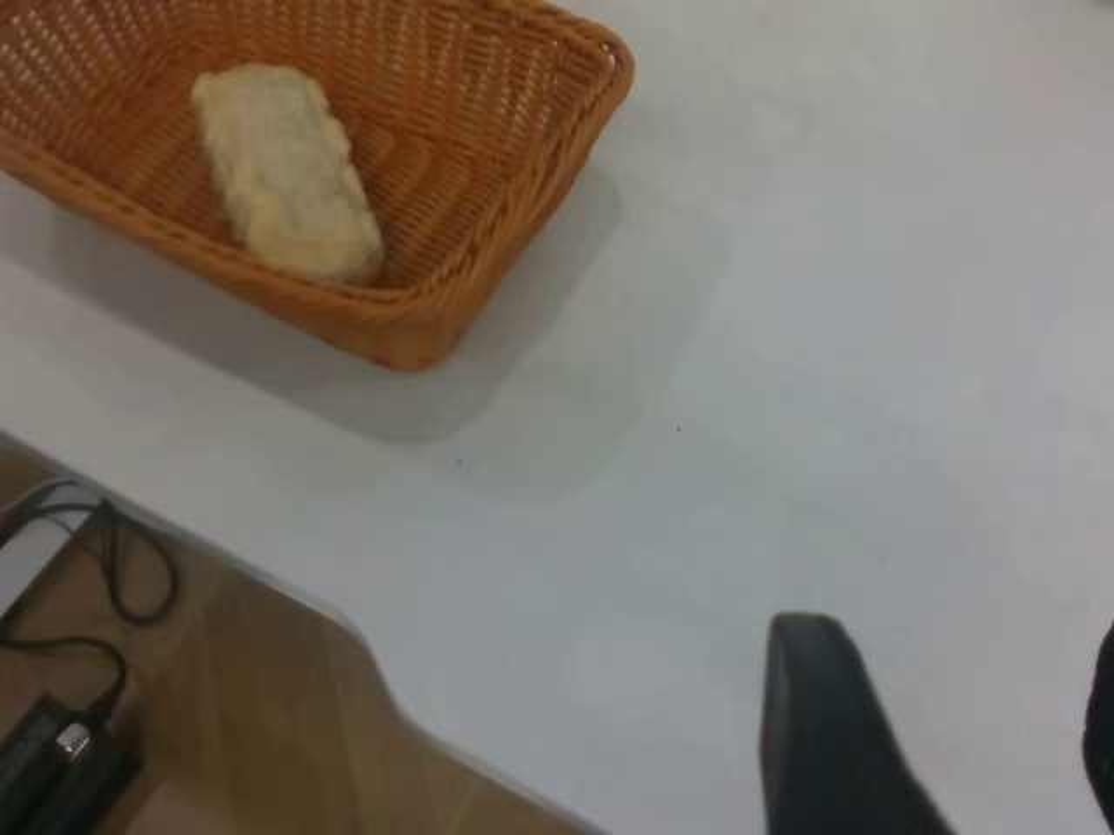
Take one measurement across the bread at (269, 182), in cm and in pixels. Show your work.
True span ≈ 6.3 cm
Edge pixels: (221, 199), (350, 156)
Span in pixels = √((350 − 221)² + (199 − 156)²) = 136 px
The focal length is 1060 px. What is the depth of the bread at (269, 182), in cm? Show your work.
Depth = focal length × true span / span in pixels = 1060 × 6.3 / 136 = 49.1 cm
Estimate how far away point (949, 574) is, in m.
0.457
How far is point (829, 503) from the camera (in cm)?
47.1
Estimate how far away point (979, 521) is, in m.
0.470
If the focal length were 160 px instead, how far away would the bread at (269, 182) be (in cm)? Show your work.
Depth = focal length × true span / span in pixels = 160 × 6.3 / 136 = 7.4 cm
